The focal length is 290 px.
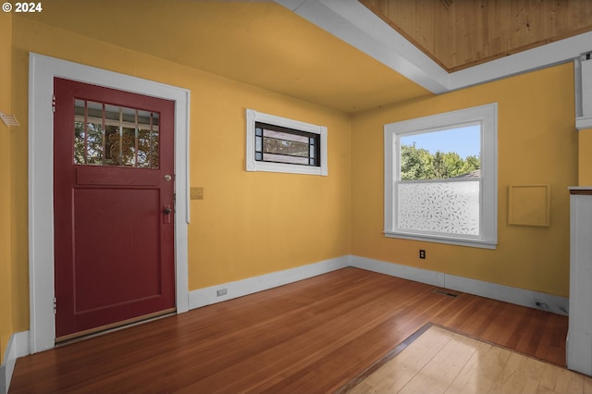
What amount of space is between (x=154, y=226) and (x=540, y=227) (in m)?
3.87

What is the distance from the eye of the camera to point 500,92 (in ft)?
10.4

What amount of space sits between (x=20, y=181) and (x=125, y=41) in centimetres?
138

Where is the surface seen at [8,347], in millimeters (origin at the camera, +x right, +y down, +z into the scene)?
(-1850, 968, 1843)

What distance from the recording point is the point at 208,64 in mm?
2887

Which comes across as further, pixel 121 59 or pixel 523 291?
pixel 523 291

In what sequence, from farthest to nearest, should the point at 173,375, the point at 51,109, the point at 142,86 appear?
1. the point at 142,86
2. the point at 51,109
3. the point at 173,375

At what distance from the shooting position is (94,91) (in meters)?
2.43

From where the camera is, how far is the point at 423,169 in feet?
13.0

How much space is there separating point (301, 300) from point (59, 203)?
2432 millimetres

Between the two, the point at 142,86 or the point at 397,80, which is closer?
the point at 142,86

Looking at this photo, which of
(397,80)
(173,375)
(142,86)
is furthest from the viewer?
(397,80)

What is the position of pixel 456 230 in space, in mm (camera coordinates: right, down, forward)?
(2028, 427, 3615)

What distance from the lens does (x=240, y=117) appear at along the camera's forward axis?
11.0ft

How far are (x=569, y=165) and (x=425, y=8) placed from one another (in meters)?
2.08

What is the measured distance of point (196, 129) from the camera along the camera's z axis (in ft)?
9.87

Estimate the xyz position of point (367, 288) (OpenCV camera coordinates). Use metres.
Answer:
(0.91, 1.15, 3.62)

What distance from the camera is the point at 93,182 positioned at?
2410 mm

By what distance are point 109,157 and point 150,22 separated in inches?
45.9

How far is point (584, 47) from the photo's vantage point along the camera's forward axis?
8.61 feet

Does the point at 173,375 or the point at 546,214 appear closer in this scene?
the point at 173,375

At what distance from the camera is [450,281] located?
359cm

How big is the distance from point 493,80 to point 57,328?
482cm
